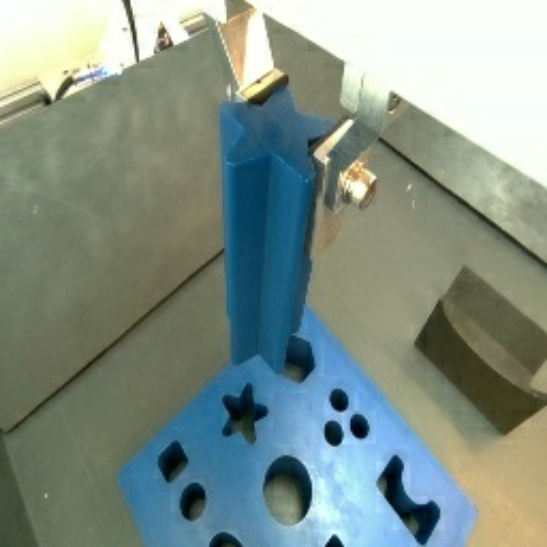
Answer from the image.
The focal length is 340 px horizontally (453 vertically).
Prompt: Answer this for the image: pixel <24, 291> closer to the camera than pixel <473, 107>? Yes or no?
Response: no

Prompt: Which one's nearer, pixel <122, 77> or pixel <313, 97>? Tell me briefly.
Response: Going with pixel <122, 77>.

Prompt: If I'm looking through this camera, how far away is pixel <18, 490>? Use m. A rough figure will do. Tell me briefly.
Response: Approximately 0.33 m.

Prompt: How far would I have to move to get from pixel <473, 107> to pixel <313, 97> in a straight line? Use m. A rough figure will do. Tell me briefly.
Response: About 0.55 m, straight-line.

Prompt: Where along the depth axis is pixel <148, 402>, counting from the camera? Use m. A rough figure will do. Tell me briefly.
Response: The depth is 0.38 m.

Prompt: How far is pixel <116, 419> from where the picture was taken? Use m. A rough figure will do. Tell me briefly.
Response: Roughly 0.37 m.

